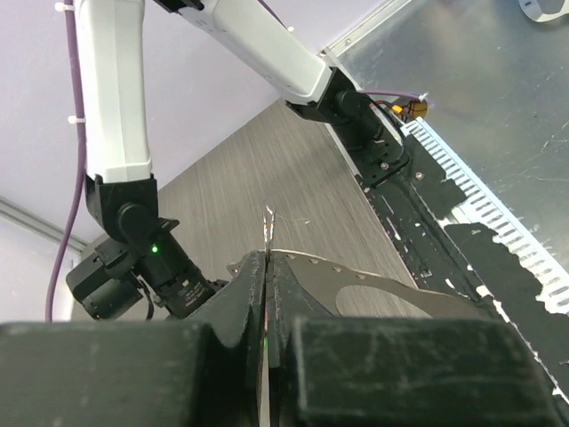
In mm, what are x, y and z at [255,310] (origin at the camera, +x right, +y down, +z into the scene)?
(-7, 23, 90)

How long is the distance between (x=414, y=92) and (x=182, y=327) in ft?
2.138

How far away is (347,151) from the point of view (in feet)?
2.027

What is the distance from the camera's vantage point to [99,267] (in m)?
0.392

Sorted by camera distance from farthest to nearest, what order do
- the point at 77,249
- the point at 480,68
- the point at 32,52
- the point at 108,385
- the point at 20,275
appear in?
the point at 77,249 > the point at 20,275 > the point at 32,52 > the point at 480,68 > the point at 108,385

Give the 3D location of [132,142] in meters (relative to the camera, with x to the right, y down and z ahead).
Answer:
(-0.147, -0.068, 0.366)

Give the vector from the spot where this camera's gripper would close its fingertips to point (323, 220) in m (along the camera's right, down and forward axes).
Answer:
(0.066, -0.009, 0.435)

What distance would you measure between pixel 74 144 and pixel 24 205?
0.224 metres

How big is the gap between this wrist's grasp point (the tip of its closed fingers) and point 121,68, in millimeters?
282

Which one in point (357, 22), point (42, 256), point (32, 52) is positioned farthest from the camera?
point (42, 256)

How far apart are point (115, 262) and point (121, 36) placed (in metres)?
0.220

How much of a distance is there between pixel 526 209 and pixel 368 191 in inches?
7.88

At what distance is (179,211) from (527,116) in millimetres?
645

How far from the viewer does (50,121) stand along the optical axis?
78.2 cm

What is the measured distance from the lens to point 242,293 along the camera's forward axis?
0.100 m

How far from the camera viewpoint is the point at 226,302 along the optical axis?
0.093 metres

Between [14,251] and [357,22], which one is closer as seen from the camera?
[357,22]

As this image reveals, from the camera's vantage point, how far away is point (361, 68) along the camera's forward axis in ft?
2.386

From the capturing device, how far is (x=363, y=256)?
51.3cm

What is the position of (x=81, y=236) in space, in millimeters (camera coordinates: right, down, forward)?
(-544, 61, 1004)

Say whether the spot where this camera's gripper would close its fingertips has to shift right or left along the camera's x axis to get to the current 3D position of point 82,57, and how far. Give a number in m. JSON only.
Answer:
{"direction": "left", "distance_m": 0.170}

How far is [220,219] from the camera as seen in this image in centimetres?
73.1

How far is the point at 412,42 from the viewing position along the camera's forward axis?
681 mm

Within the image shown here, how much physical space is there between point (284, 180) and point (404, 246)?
0.269 m

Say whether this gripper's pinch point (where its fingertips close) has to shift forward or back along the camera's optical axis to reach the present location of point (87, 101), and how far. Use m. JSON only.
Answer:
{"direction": "forward", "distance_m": 0.193}

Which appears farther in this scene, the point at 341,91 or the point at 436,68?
the point at 436,68

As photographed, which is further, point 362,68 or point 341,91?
point 362,68
